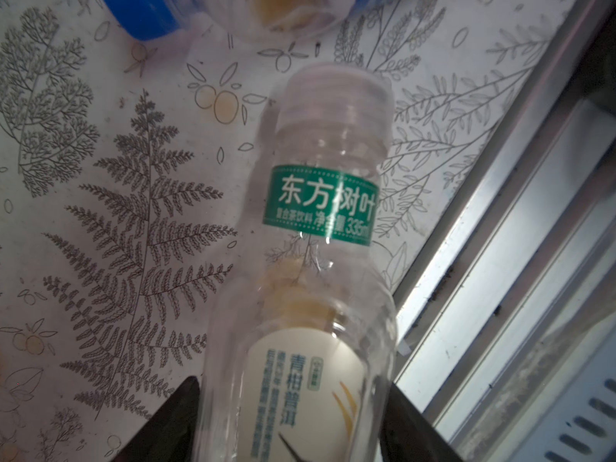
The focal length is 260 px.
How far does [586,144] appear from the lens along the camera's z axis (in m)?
0.121

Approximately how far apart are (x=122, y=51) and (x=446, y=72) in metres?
0.140

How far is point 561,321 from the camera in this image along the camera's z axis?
130mm

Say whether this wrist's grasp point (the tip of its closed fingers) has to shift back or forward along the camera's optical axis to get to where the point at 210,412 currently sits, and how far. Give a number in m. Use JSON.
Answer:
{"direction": "back", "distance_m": 0.027}

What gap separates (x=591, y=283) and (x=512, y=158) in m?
0.067

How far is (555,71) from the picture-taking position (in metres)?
0.117

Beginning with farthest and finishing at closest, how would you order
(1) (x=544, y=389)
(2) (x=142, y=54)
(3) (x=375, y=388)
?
(1) (x=544, y=389) > (2) (x=142, y=54) > (3) (x=375, y=388)

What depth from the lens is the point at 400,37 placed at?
0.372 feet

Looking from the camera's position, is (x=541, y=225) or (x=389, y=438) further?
(x=541, y=225)

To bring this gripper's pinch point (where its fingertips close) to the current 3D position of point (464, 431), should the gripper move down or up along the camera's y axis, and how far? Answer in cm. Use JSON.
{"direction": "down", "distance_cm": 4.3}

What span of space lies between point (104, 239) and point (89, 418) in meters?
0.097

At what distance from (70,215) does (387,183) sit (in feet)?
0.500

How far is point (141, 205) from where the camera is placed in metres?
0.119

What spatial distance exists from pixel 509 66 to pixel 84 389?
0.827 feet

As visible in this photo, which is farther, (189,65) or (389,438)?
(189,65)

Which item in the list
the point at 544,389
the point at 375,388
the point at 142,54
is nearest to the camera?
the point at 375,388

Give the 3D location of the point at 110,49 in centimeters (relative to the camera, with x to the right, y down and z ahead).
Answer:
(-8.7, -7.5, 11.0)

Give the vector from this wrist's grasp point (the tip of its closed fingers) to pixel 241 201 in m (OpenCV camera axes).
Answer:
(-0.025, -0.067, 0.027)

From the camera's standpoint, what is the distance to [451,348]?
131 millimetres

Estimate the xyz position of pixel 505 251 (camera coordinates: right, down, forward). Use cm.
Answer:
(9.1, 0.9, 12.6)

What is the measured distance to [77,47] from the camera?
0.110 metres

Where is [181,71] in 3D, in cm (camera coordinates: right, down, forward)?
(-5.6, -6.6, 11.2)

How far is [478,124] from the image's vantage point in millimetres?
119

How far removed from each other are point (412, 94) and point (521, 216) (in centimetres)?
7.1

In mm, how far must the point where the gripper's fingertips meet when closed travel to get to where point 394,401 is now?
36

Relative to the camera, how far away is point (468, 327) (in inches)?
5.13

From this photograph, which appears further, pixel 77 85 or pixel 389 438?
pixel 77 85
